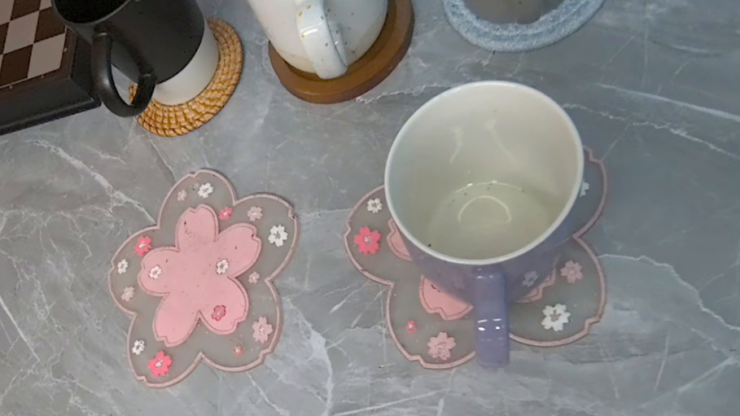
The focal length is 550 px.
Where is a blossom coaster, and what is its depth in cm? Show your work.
Pixel: (190, 276)
Edges: (180, 380), (217, 172)
Size in pixels = √((217 − 180)² + (380 − 172)²) = 211 px
Real size ≈ 14.7 cm
Depth = focal length × real size ÷ size in pixels = 550 × 14.7 ÷ 211 = 38.3 cm
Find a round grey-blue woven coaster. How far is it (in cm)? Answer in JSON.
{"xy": [488, 35], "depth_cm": 36.5}
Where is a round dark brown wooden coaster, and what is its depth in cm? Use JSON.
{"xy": [374, 65], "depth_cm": 38.5}
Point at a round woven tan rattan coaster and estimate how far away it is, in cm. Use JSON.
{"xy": [168, 120], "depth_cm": 45.0}
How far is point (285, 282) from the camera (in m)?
0.371
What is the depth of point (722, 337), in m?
0.273
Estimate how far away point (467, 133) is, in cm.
28.9
